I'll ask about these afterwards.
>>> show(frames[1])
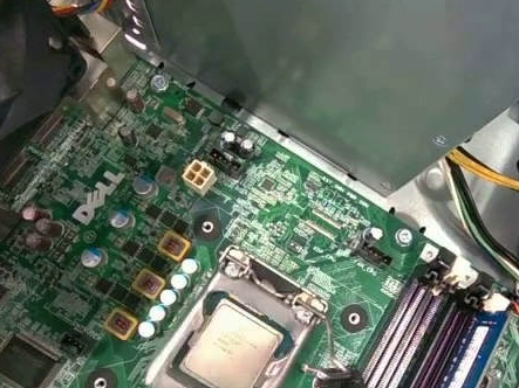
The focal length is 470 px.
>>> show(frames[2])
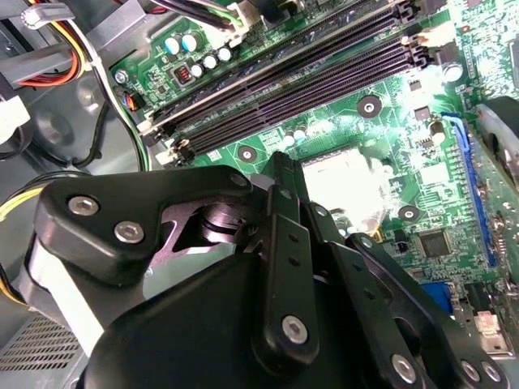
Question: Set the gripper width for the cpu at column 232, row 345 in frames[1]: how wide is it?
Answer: 3.0 centimetres.

